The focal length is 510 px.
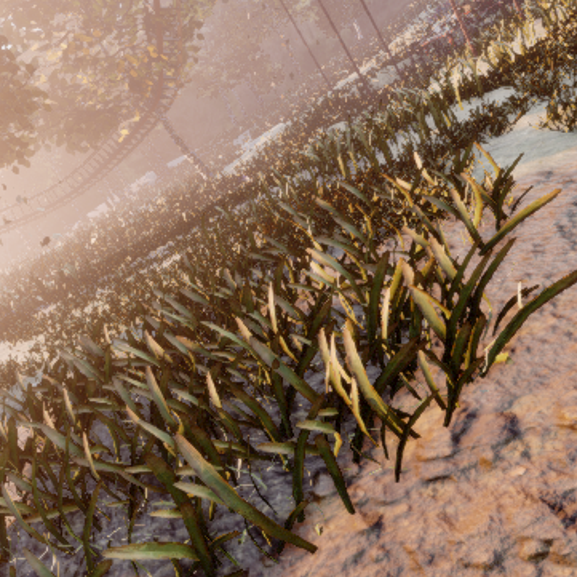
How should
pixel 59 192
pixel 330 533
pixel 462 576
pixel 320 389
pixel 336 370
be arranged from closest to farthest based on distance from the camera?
pixel 462 576
pixel 330 533
pixel 336 370
pixel 320 389
pixel 59 192

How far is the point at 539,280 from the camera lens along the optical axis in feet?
13.3

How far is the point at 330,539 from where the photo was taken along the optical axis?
246 centimetres

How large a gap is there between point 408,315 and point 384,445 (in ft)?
5.21

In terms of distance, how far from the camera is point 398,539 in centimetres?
230

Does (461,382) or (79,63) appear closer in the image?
(461,382)

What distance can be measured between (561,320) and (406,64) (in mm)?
37644

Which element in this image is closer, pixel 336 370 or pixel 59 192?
pixel 336 370

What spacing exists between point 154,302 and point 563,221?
14.6ft

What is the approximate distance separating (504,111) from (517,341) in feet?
28.4

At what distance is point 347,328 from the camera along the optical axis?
319cm

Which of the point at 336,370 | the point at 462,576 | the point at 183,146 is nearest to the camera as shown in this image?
the point at 462,576

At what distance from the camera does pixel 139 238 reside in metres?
24.3

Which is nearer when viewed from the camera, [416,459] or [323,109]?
[416,459]

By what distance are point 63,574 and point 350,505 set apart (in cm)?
207

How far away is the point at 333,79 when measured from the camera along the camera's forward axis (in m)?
58.7

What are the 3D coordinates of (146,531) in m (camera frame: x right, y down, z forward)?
(-0.95, 1.63, 3.15)

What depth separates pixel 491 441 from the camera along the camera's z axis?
2.65 meters

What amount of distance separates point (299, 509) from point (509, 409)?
125cm

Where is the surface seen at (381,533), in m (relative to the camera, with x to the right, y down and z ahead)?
(0.43, 1.17, 2.37)

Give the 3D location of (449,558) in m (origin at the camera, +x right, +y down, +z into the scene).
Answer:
(0.66, 1.13, 2.11)

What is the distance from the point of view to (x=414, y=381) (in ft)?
11.4

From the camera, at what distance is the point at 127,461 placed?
4.26 metres
